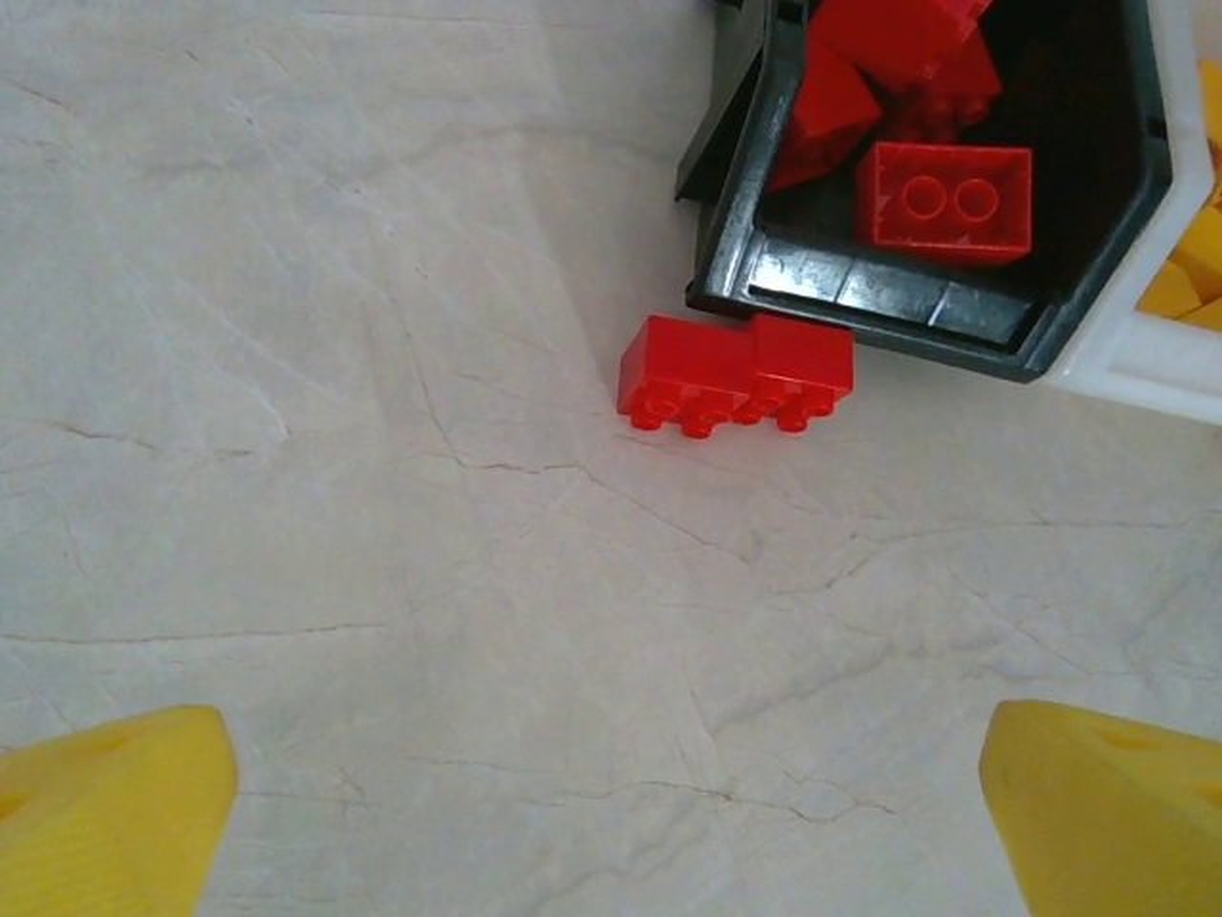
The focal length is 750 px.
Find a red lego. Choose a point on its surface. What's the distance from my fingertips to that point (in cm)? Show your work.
Where the fingertips would meet: at (606, 744), depth ≈ 9.3 cm
Red lego: at (951, 205), depth ≈ 22.4 cm
Ahead = object depth − fingertip depth = 22.4 − 9.3 = 13.1 cm
Right of the fingertips ≈ 10.5 cm
Down from the fingertips ≈ -11.2 cm
Total distance = √(ahead² + right² + down²) = √(13.1² + 10.5² + (-11.2)²) = 20.2 cm
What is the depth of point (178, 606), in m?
0.190
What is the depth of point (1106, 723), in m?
0.081
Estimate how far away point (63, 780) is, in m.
0.071
